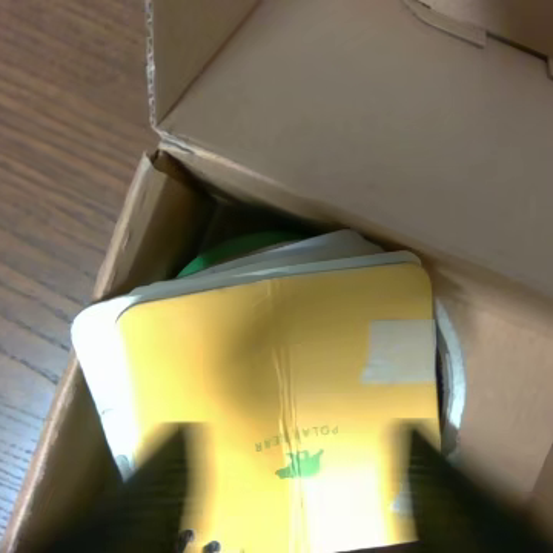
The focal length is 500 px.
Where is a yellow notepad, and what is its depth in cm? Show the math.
Position in the image: (286, 360)
Opposite edges: (140, 435), (437, 398)
Size in the image = √((437 - 140)² + (435 - 398)²) = 299 px
Physical size ≈ 7.1 cm
Depth = focal length · physical size / size in the image = 500 · 7.1 / 299 = 11.9 cm
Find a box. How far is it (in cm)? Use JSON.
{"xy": [374, 115], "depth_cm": 15.3}
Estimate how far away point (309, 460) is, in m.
0.121
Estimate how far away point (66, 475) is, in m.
0.131
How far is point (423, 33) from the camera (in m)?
0.196
